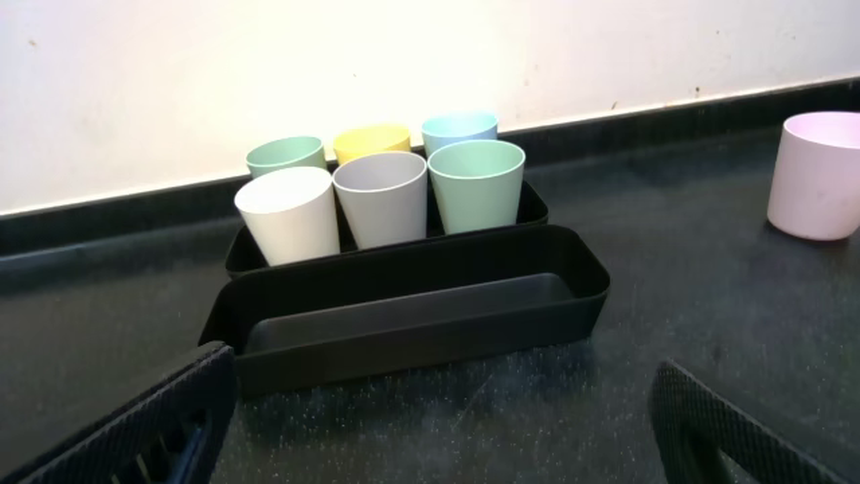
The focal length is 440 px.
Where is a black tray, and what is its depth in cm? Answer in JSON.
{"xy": [359, 323], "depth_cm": 32.8}
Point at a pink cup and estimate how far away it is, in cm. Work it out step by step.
Position in the image: (813, 207)
Opposite edges: (813, 113), (813, 238)
Span in pixels = 238 - 113 = 125 px
Physical span: about 10.4 cm
Depth = focal length * physical span / span in pixels = 440 * 10.4 / 125 = 36.6 cm
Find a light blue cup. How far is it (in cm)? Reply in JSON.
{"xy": [466, 121], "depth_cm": 44.9}
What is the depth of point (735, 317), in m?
0.288
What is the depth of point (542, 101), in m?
0.476
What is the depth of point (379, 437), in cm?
24.8
